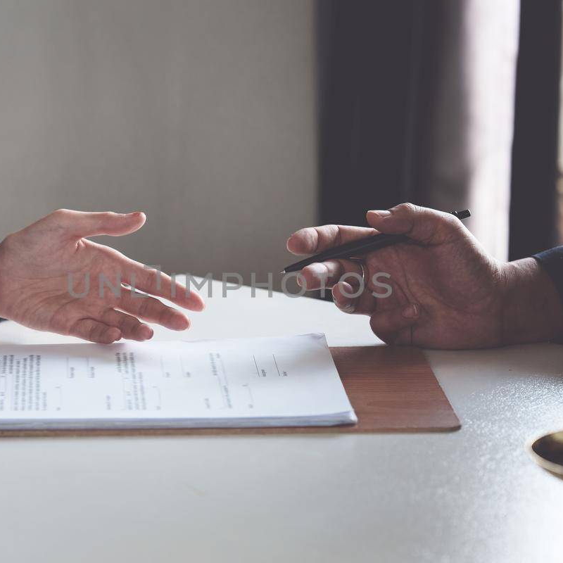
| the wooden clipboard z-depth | 76.2 cm. |
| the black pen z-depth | 85.7 cm. |
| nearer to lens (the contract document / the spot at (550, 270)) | The contract document. |
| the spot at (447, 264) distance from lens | 86.5 cm. |
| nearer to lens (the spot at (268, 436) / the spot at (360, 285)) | The spot at (268, 436). |
